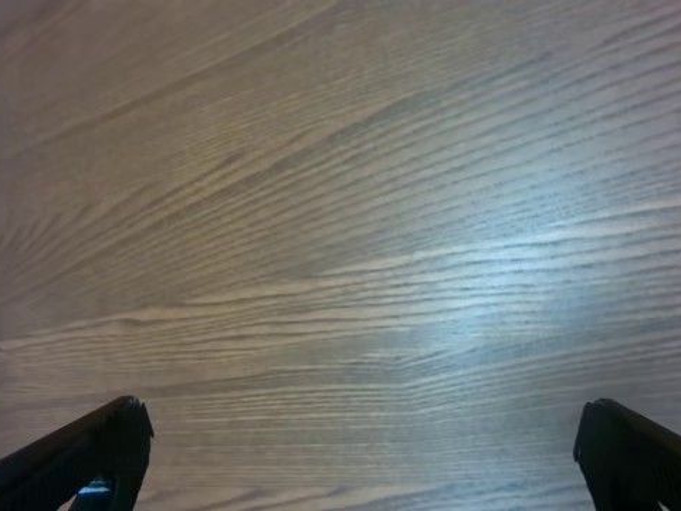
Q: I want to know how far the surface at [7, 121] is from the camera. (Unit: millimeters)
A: 562 mm
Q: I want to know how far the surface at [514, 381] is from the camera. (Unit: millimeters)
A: 303 mm
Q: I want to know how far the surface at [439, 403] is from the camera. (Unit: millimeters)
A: 323 mm
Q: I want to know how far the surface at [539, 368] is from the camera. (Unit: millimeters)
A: 298 mm
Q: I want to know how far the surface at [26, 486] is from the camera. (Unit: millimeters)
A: 64 mm
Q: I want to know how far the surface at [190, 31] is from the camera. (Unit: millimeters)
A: 453 mm
